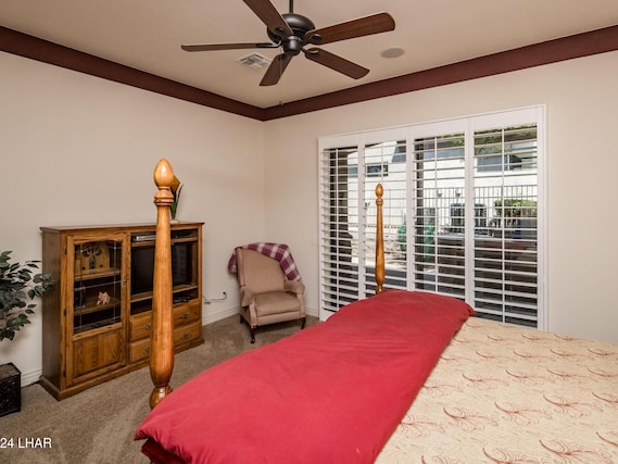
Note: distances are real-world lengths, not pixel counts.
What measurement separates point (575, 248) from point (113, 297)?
3.89 m

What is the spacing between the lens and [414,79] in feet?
11.8

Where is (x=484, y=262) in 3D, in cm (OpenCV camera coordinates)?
(163, 28, 319)

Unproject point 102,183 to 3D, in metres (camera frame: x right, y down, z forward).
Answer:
(-1.95, -0.46, 3.39)

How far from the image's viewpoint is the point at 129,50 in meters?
3.14

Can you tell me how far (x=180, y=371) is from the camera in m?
3.11

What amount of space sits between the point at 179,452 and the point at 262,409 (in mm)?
272

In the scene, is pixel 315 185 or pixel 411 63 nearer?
pixel 411 63

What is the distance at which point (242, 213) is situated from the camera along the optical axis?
476 centimetres

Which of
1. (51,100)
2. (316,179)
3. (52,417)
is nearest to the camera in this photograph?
(52,417)

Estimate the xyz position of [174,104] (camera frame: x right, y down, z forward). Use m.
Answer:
(-1.49, -1.41, 3.95)

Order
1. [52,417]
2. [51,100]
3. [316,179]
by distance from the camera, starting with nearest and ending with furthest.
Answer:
[52,417], [51,100], [316,179]

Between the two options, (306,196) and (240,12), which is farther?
(306,196)

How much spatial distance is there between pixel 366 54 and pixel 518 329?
8.43 ft

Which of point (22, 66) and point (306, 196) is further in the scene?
point (306, 196)

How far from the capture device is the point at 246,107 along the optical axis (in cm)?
470

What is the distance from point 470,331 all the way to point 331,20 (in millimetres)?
2366

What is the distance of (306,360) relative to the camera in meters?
1.52

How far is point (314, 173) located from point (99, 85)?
7.88ft

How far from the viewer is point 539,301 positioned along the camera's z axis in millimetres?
2937

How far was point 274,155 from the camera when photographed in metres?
4.90

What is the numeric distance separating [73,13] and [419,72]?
2.98 metres

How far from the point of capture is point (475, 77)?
325cm
